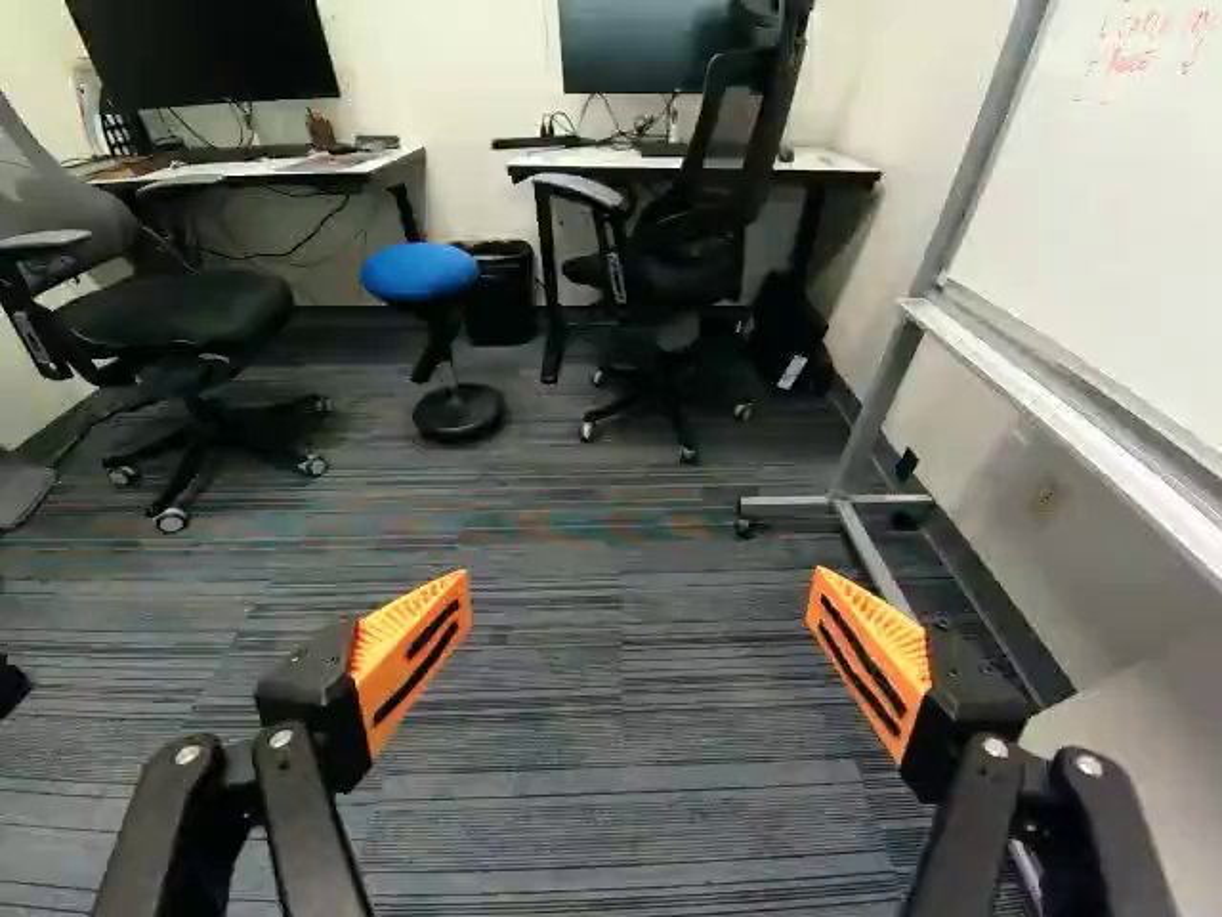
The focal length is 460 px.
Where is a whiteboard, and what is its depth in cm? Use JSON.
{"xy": [1093, 234], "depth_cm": 57.3}
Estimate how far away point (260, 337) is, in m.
1.196
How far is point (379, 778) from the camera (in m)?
0.853
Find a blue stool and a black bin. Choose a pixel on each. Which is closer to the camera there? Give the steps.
Blue stool: at (422, 277), depth ≈ 124.5 cm
Black bin: at (499, 300), depth ≈ 204.8 cm
Depths: 124.5 < 204.8
Closer to the camera: blue stool
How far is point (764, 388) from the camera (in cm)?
194.0
